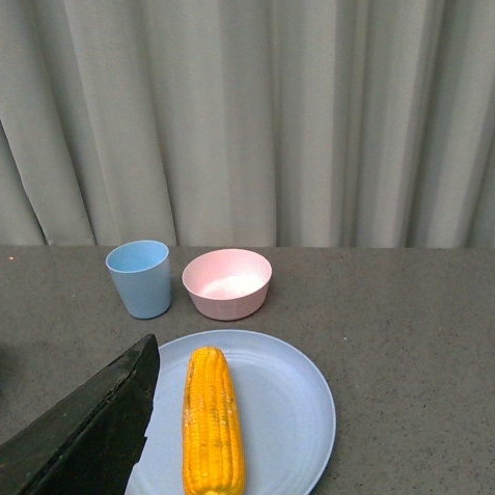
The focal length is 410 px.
Prompt: Relative to the hand, does the plate @ (282,391) fall on the left or right?
Response: left

Prompt: The corn @ (214,462): offset from the fingertips, in the hand frame? Measure in meters. No need to be exact. Just the number. Count left and down and forward as positive.
Response: [+0.06, +0.23, +0.12]

Prompt: how far in front of the tool tip is the plate @ (282,391), along the approach
Measure in meters. No need to be exact. Just the number.
Response: 0.22

Prompt: In the wrist cam, what up/down offset separates the end effector's pointing axis from the plate @ (282,391)? Measure in meters. No need to be exact. Just the number. Use signs: + is down.
Response: +0.27

